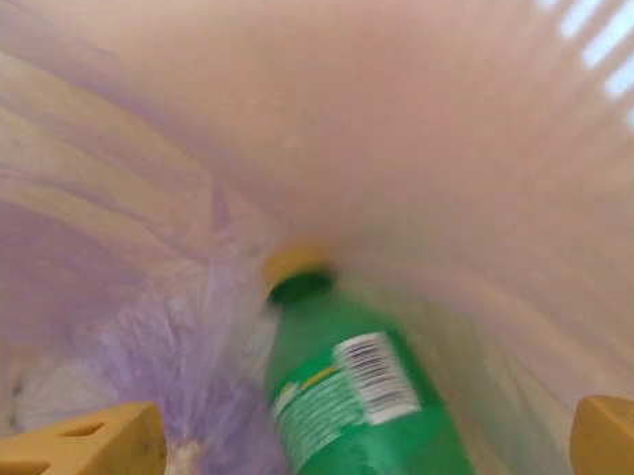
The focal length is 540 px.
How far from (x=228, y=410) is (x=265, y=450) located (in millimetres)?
24

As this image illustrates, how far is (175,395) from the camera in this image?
0.248 m

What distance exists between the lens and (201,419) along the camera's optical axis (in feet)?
0.822

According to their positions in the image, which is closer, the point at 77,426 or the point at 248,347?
the point at 77,426

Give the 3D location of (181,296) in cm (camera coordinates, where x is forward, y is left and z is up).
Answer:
(25.4, 6.2, -2.7)

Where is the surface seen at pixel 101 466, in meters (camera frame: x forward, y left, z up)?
(0.077, 0.030, -0.031)

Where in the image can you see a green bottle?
[363,444]

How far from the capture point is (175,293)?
0.833 ft

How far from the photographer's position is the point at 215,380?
25.2cm

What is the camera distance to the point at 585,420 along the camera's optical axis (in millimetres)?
89

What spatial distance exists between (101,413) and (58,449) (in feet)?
0.042

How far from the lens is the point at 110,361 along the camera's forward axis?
0.251 metres

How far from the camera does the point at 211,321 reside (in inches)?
10.00

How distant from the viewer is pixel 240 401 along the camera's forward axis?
25.1cm

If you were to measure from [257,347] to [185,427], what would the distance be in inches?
1.86

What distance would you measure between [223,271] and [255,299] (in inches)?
0.77

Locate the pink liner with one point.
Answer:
[170,197]
